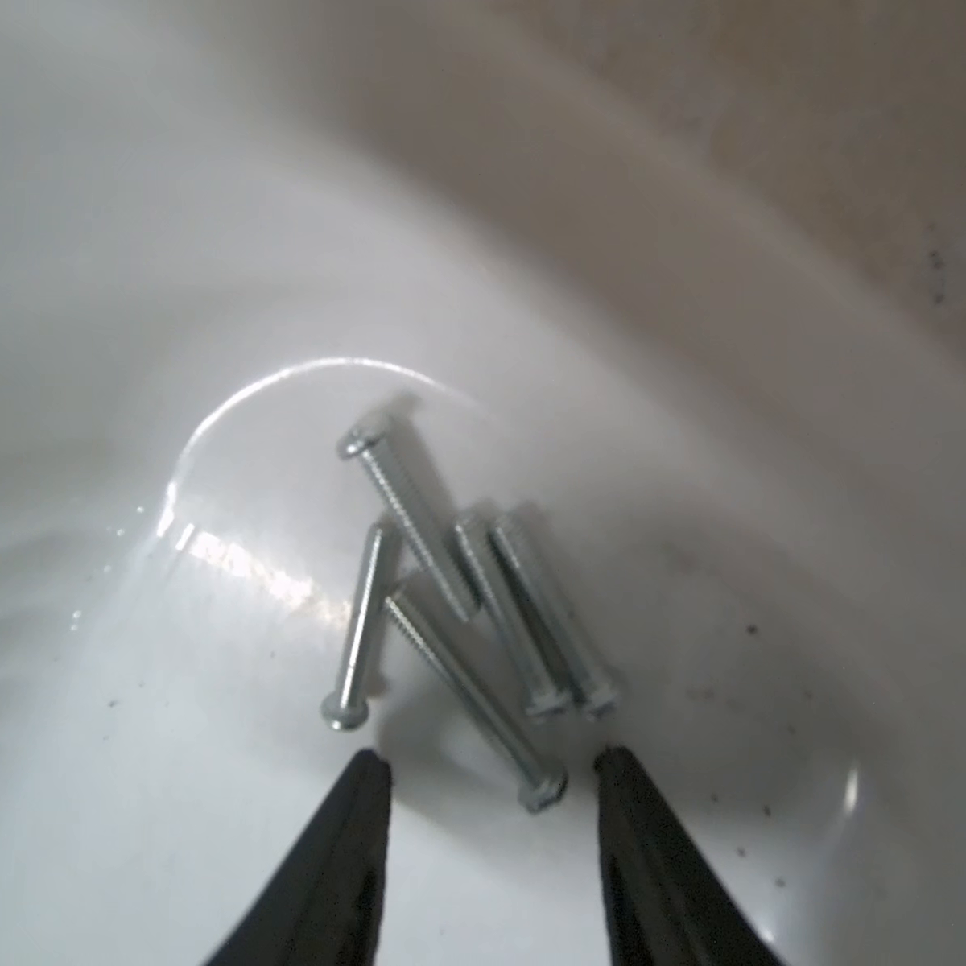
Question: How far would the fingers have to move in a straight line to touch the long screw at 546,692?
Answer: Approximately 2cm.

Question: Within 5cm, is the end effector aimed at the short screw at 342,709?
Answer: Yes.

